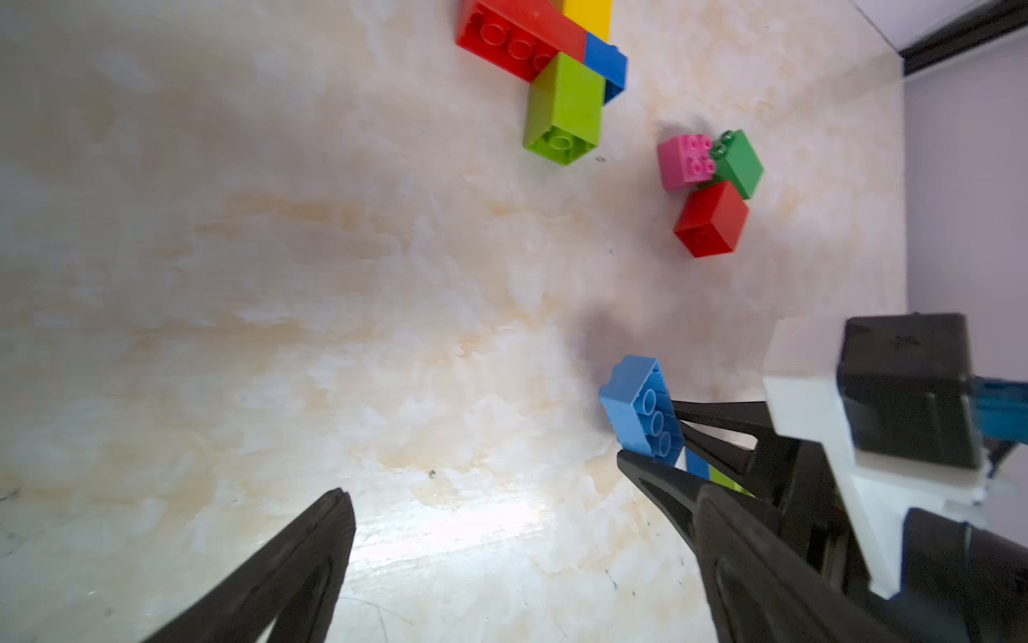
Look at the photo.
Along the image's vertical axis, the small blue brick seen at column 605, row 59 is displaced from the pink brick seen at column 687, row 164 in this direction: up.
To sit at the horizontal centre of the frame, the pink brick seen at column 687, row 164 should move left.
